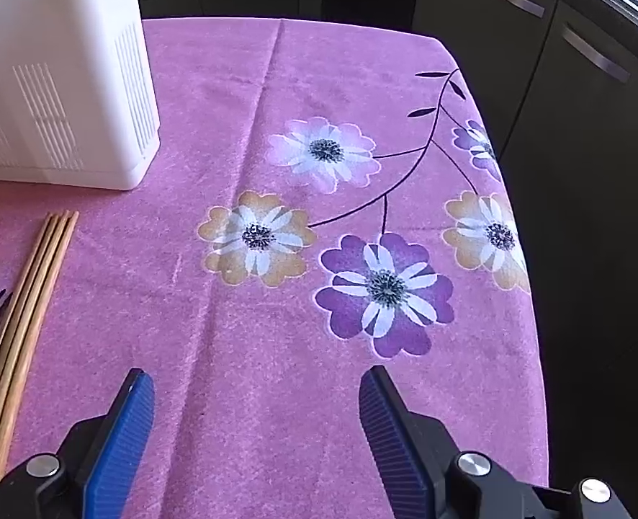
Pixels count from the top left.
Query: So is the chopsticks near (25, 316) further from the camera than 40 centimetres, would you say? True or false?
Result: False.
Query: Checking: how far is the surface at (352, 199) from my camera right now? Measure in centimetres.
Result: 26 centimetres.
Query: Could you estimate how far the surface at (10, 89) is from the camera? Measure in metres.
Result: 0.18 metres.
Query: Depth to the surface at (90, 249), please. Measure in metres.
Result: 0.22 metres.
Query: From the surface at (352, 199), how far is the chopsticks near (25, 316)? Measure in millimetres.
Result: 194 millimetres.
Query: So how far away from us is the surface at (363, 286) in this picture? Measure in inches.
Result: 9 inches.
